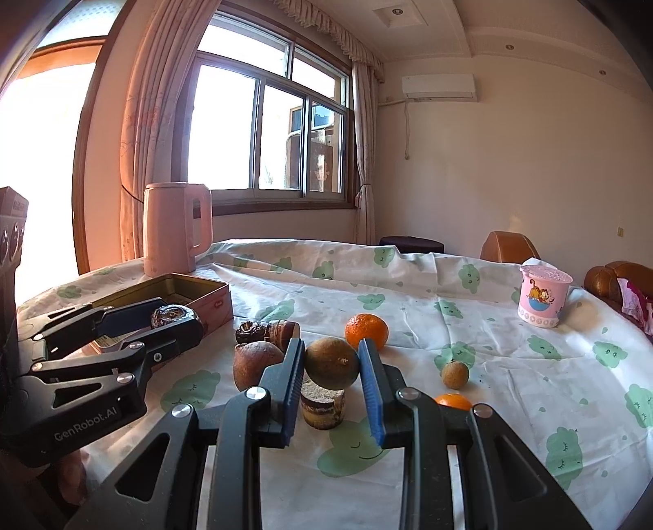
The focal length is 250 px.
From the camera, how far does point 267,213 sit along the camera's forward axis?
1.616 metres

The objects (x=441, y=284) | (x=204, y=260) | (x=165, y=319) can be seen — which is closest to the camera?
(x=165, y=319)

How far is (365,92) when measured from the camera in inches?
78.15

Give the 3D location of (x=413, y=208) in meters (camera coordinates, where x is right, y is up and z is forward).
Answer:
(0.874, 0.751, 2.420)

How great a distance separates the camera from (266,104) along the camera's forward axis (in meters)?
1.455

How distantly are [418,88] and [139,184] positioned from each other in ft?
8.493

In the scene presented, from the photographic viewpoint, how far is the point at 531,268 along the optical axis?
325 millimetres

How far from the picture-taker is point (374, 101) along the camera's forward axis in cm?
212.7

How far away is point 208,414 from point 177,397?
149mm

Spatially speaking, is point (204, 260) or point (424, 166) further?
point (424, 166)

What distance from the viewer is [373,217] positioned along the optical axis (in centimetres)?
245.1

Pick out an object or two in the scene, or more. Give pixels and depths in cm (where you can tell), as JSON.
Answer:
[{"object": "small orange", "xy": [453, 402]}, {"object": "round greenish-brown fruit", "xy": [332, 363], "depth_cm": 10.5}, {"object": "reddish-brown fruit", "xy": [255, 363], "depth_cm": 17.0}, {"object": "small brown fruit", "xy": [454, 374], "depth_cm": 19.1}, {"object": "crumb-topped small cake", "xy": [323, 406], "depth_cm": 15.2}]

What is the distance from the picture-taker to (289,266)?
517 millimetres

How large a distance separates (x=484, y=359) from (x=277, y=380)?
245 millimetres

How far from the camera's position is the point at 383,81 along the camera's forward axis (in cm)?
215.0

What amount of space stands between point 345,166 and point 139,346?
2492 millimetres

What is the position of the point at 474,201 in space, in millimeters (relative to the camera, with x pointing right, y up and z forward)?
(1409, 769, 2045)
